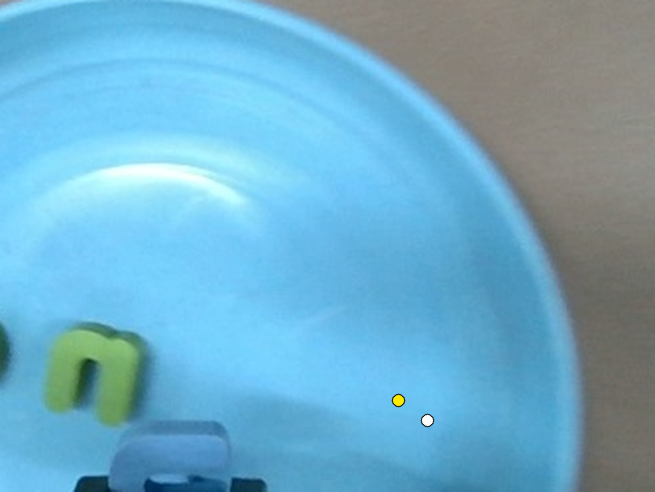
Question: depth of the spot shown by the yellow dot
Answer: 19.5 cm

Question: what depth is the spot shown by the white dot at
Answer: 19.5 cm

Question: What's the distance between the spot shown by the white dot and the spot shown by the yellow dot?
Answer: 0.9 cm

